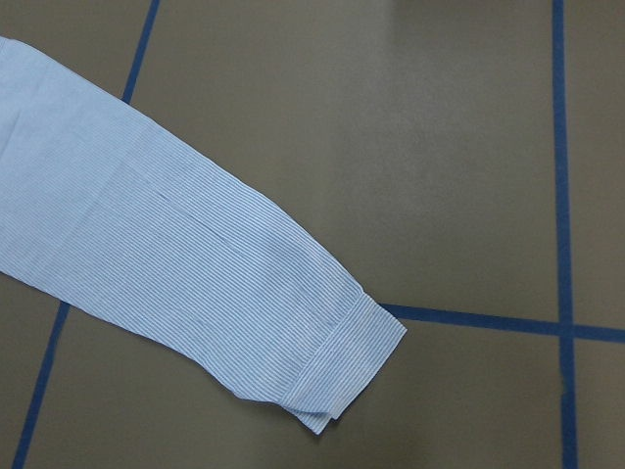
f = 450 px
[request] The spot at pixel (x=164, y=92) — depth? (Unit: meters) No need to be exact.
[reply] 0.44
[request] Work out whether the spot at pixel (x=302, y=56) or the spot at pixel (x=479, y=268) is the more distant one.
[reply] spot at pixel (x=302, y=56)
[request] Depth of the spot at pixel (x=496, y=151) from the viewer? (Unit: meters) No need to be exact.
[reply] 0.38
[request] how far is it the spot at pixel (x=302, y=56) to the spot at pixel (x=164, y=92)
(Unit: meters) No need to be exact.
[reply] 0.14
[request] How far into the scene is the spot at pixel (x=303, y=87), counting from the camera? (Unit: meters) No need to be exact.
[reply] 0.42
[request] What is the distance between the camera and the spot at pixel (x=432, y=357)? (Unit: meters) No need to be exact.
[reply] 0.34
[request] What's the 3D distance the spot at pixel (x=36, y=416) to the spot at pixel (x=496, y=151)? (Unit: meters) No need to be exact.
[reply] 0.43
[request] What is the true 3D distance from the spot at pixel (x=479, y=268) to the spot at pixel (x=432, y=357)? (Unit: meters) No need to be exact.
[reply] 0.08
